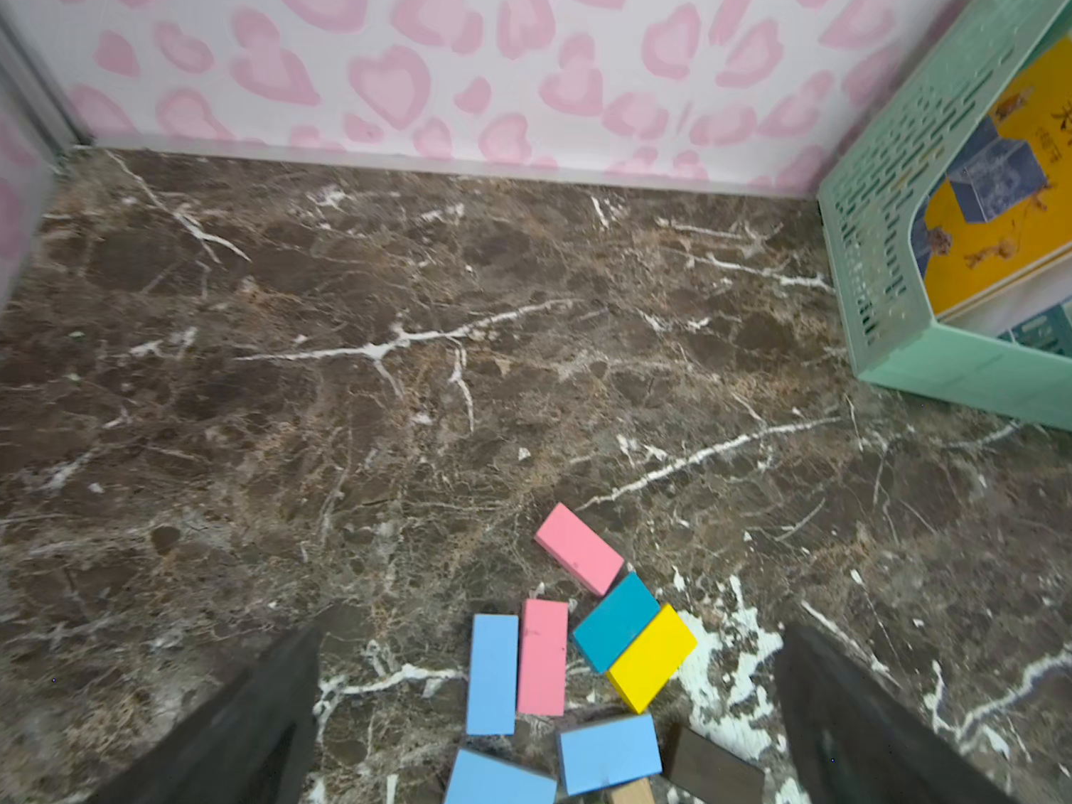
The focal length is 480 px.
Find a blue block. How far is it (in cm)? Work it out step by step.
Location: (609, 753)
Edges: (560, 764), (656, 743)
Size in the image = √((656 - 560)² + (764 - 743)²) = 98 px
True size ≈ 6.1 cm
Distance from the camera = focal length · true size / size in the image = 480 · 6.1 / 98 = 29.9 cm
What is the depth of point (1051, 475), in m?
0.478
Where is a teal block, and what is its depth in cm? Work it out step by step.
Location: (604, 635)
Edges: (585, 656), (648, 590)
Size in the image = √((648 - 585)² + (656 - 590)²) = 91 px
True size ≈ 5.9 cm
Distance from the camera = focal length · true size / size in the image = 480 · 5.9 / 91 = 31.1 cm
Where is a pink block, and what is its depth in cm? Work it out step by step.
Location: (576, 546)
Edges: (546, 519), (612, 579)
Size in the image = √((612 - 546)² + (579 - 519)²) = 89 px
True size ≈ 6.1 cm
Distance from the camera = focal length · true size / size in the image = 480 · 6.1 / 89 = 32.9 cm
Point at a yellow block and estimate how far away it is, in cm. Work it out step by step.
Location: (647, 664)
Edges: (621, 695), (684, 624)
Size in the image = √((684 - 621)² + (695 - 624)²) = 95 px
True size ≈ 6.1 cm
Distance from the camera = focal length · true size / size in the image = 480 · 6.1 / 95 = 30.8 cm
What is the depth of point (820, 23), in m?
0.462
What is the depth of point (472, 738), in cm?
29.2
